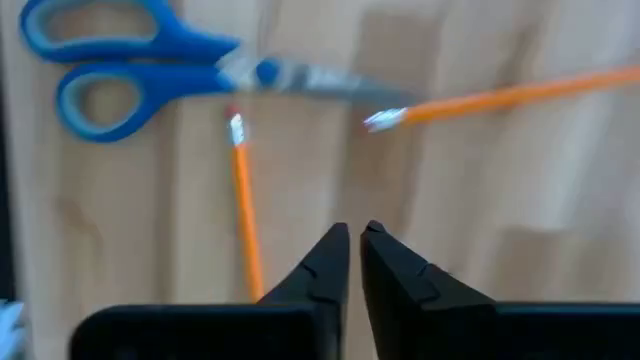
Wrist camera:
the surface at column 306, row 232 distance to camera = 19 cm
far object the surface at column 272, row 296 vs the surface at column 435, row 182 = the surface at column 435, row 182
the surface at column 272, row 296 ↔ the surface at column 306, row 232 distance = 13 cm
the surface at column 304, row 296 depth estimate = 6 cm
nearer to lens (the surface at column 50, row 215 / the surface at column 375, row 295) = the surface at column 375, row 295
